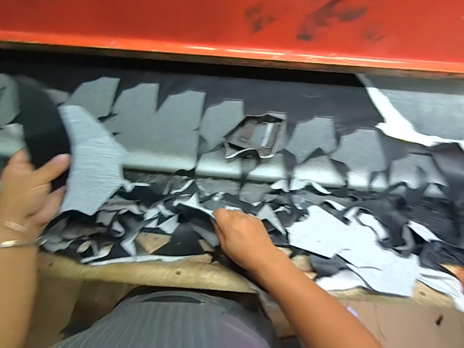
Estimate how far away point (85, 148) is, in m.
0.315
